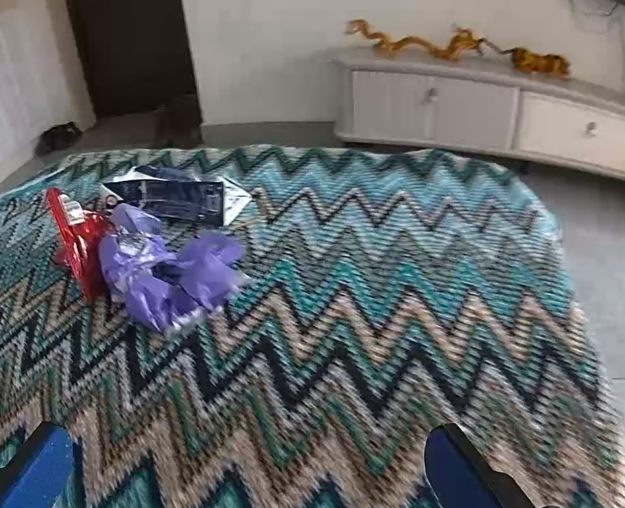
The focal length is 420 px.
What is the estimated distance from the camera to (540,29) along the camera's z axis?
129.0 cm

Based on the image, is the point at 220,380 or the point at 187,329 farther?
the point at 187,329

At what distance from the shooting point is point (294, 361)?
0.224 m

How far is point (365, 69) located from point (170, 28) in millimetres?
1382

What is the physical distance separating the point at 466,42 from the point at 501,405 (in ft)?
4.906

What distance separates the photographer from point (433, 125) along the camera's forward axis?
1.345 m

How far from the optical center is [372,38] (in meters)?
1.352

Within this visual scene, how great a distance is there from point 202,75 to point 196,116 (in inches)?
10.19

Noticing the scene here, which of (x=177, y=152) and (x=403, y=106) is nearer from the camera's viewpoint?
(x=177, y=152)

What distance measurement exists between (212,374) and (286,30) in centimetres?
156.1

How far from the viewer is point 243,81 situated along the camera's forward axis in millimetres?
1617

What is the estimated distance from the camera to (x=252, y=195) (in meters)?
0.375

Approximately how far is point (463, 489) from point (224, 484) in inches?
4.83

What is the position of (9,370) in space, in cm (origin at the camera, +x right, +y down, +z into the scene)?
(-19.7, 7.2, 21.2)

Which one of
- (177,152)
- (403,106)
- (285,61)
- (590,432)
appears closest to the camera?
(590,432)

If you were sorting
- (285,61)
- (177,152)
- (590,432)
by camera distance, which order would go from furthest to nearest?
(285,61) → (177,152) → (590,432)

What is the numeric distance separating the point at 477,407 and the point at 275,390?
0.108 metres

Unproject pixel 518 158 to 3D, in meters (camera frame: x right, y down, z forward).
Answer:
(0.760, -0.362, 1.372)

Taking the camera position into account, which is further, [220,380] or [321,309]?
[321,309]

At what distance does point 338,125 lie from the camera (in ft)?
4.740

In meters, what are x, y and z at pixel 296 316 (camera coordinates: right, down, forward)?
(-0.010, 0.038, 0.251)

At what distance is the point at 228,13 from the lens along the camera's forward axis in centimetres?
144.2

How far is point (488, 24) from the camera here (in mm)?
1320
